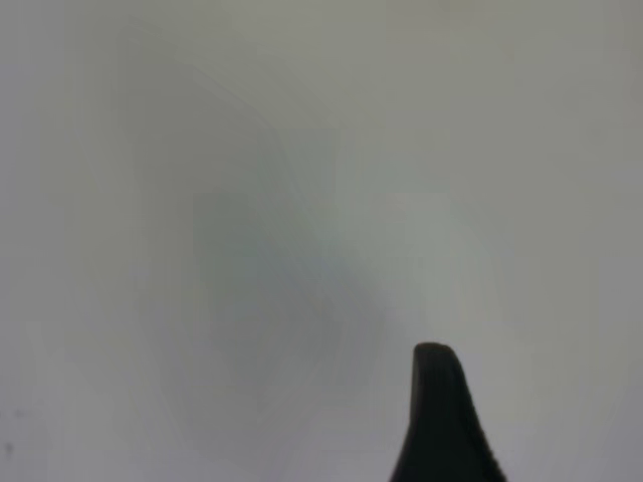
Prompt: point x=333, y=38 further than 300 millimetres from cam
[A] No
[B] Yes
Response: B

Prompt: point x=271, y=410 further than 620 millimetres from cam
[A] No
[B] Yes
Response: A

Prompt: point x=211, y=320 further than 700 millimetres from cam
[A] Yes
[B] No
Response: B

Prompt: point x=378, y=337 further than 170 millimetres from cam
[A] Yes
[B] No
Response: A

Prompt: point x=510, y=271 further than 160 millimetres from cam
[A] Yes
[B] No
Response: A

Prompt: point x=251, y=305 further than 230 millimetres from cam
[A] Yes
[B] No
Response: A

